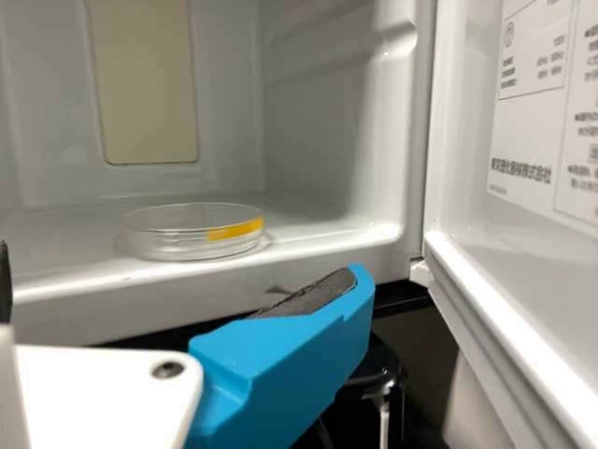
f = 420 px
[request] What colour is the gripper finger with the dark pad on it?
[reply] The gripper finger is blue.
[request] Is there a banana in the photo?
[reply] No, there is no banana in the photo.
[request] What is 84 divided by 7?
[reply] 84 divided by 7 is 12.
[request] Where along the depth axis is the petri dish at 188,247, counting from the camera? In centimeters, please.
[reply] 22.9
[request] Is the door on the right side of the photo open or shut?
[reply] The door is open.
